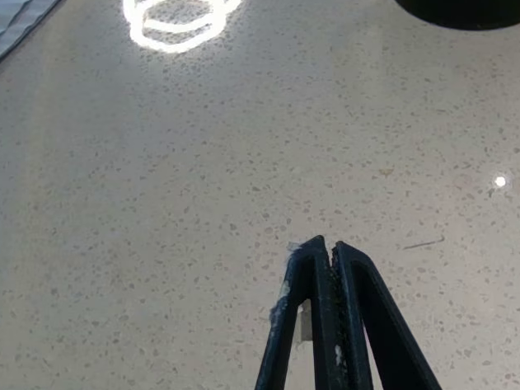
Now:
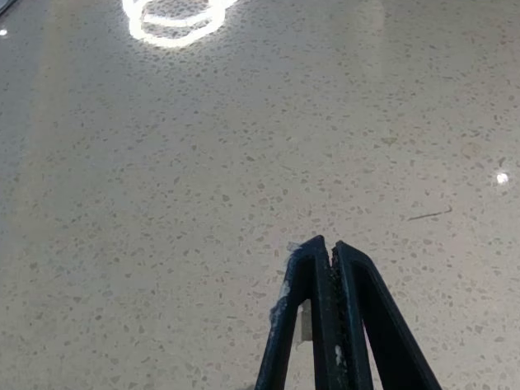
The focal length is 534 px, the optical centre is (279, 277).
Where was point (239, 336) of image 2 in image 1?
[246, 359]
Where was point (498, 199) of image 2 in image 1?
[487, 229]
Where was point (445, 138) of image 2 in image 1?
[438, 169]
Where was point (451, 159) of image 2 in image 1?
[443, 190]
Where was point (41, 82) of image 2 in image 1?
[57, 112]
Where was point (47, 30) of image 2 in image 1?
[61, 61]
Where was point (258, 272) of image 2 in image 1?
[264, 298]
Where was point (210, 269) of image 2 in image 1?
[219, 295]
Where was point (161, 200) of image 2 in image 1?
[172, 229]
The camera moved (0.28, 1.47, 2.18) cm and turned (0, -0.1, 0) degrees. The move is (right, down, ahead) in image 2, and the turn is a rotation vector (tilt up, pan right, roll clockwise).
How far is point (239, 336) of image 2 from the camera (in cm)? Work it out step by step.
In image 1: (246, 359)
Lens distortion: small
Without the rotation = (246, 359) rotated by (0, 0.1, 0) degrees = (247, 359)
Shift in y = 359 - 336 = 23 px
Pixels from centre = 359 - 277 = 82 px
Depth = (focal length * move down - pixels from centre * move ahead) / shift = (534 * 1.47 - 82 * 2.18) / 23 = (784.98 - 178.76) / 23 = 606.22 / 23 = 26.4 cm
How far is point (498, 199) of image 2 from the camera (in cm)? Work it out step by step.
In image 1: (487, 229)
Lens distortion: small
Without the rotation = (487, 229) rotated by (0, 0.1, 0) degrees = (488, 229)
Shift in y = 229 - 199 = 30 px
Pixels from centre = 229 - 277 = -48 px
Depth = (focal length * move down - pixels from centre * move ahead) / shift = (534 * 1.47 - (-48) * 2.18) / 30 = (784.98 - (-104.64)) / 30 = 889.62 / 30 = 29.7 cm
